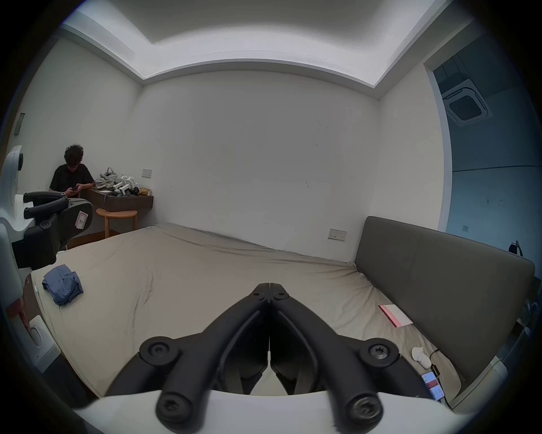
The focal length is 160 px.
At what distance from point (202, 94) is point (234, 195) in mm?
1255

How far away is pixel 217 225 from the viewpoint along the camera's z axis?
1.501 meters

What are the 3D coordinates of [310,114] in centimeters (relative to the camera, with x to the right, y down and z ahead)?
(38.9, -100.5, 132.5)

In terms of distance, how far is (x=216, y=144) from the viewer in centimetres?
141.1

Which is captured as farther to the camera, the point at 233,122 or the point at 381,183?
the point at 233,122

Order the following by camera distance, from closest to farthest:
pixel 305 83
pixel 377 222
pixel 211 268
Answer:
pixel 211 268 < pixel 377 222 < pixel 305 83

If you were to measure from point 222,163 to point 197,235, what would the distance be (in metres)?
0.717

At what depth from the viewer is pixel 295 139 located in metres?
1.368

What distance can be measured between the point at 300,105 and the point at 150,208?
77.24 inches

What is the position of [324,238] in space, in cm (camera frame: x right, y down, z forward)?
(50.6, 19.9, 145.2)

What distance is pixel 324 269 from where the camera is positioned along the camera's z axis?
1207 millimetres

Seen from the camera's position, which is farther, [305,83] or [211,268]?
[305,83]

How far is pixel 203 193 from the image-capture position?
147.4 centimetres

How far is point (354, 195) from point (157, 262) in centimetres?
165.2

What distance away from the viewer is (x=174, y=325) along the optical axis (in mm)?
399

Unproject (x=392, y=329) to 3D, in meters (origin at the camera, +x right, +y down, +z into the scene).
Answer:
(0.591, 0.546, 0.498)

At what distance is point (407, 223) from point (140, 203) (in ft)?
7.867

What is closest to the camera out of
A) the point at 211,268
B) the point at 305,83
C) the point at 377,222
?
the point at 211,268

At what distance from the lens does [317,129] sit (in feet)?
4.402

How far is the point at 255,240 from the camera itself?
1494 mm

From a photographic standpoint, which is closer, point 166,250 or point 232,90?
point 166,250

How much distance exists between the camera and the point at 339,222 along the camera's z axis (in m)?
1.425

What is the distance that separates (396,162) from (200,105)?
2.024 metres
